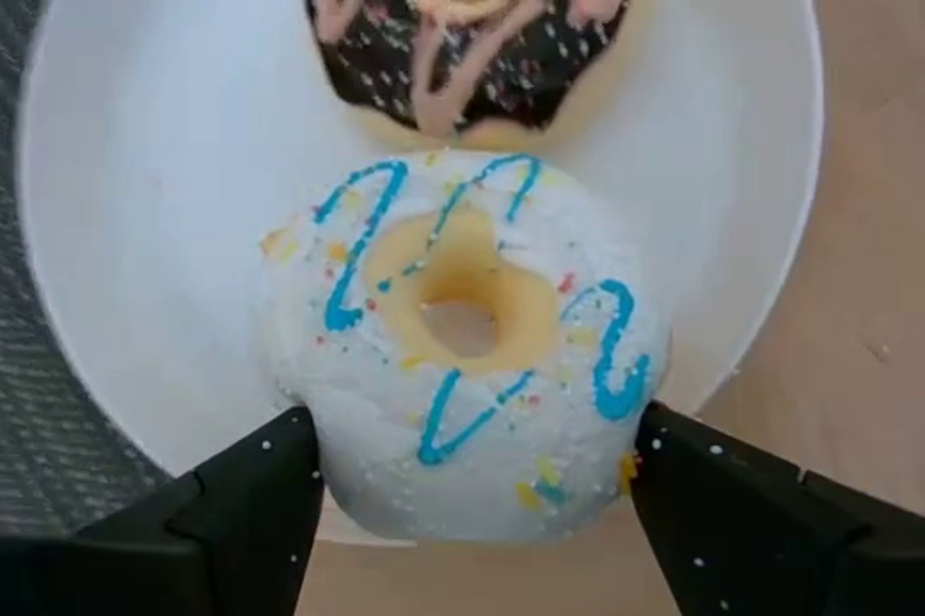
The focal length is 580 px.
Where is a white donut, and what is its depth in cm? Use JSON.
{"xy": [478, 442], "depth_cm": 8.1}
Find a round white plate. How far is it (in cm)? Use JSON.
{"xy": [190, 135], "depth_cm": 15.7}
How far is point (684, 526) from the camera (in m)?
0.084
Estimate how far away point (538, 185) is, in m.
0.094
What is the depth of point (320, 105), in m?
0.151
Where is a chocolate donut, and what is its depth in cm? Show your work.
Position in the image: (450, 64)
Endpoints: (327, 73), (583, 73)
Span in pixels = 583 - 327 = 256 px
Actual span ≈ 5.9 cm
Distance from the camera = focal length * actual span / span in pixels = 580 * 5.9 / 256 = 13.4 cm
